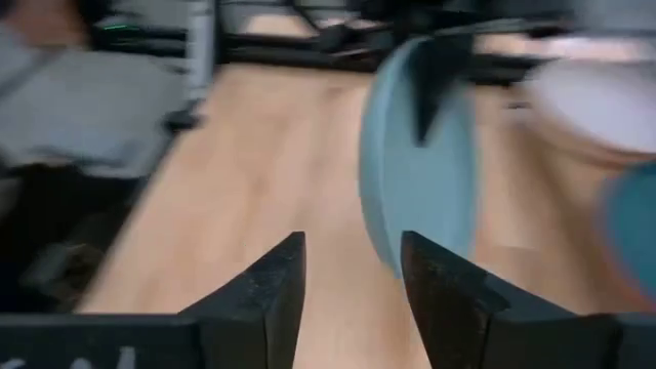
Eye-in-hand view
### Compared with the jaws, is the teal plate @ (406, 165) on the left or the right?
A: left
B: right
B

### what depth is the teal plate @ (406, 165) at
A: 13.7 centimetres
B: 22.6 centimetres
B

